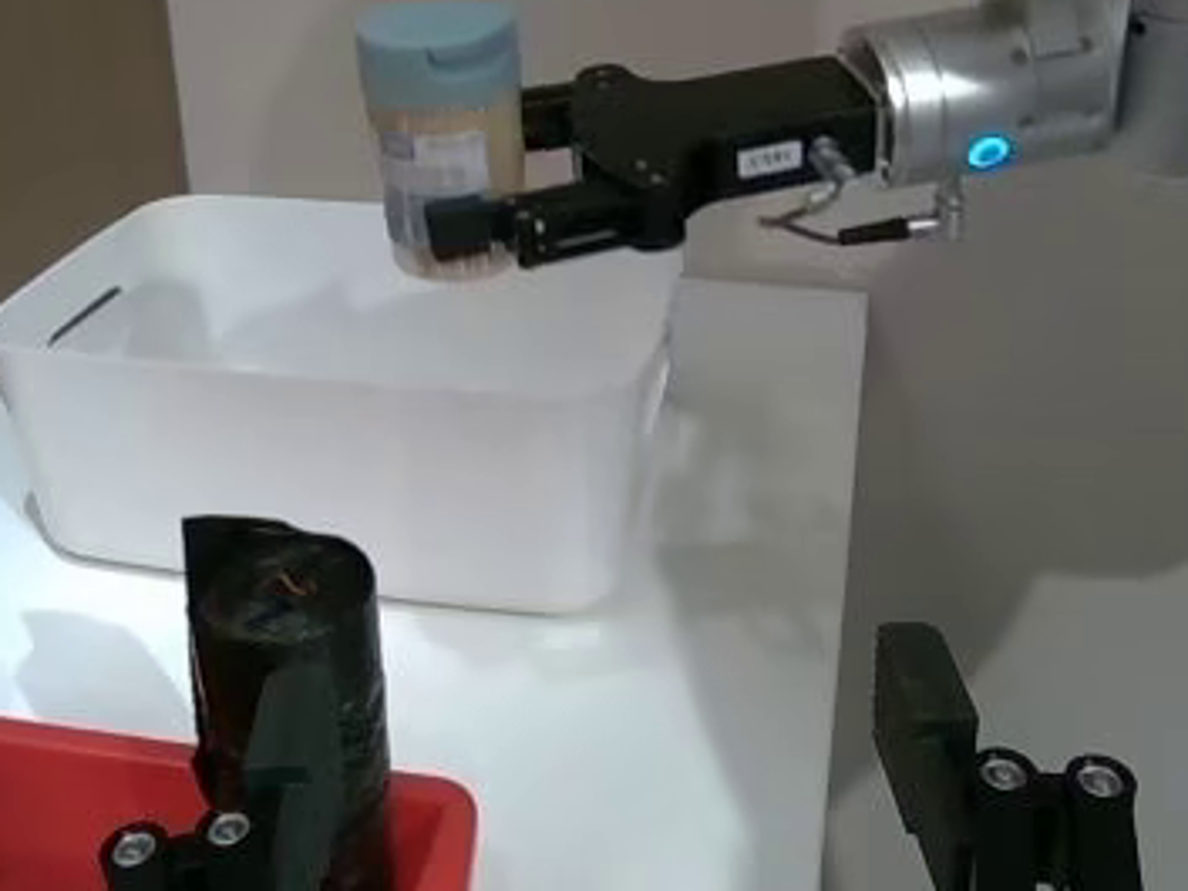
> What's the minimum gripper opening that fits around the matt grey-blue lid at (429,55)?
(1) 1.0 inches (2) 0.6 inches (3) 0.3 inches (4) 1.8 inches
4
